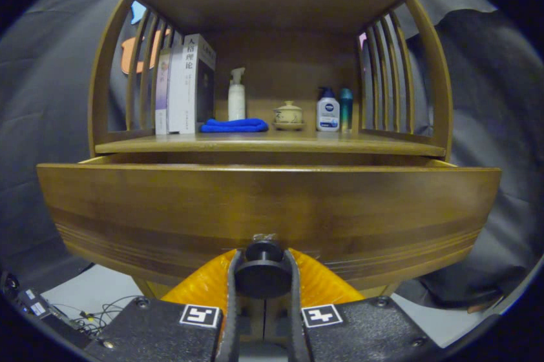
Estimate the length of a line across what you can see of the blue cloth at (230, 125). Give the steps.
True size ≈ 13.5 cm
Edges: (203, 125), (267, 125)
Size in pixels = 267 − 203 = 64 px
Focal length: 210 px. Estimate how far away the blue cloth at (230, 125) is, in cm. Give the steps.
Distance = focal length × true size ÷ size in pixels = 210 × 13.5 ÷ 64 = 44.3 cm
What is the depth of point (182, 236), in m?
0.142
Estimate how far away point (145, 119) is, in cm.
36.7
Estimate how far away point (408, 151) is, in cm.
22.7
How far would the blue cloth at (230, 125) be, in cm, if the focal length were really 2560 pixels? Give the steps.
Distance = focal length × true size ÷ size in pixels = 2560 × 13.5 ÷ 64 = 540.0 cm
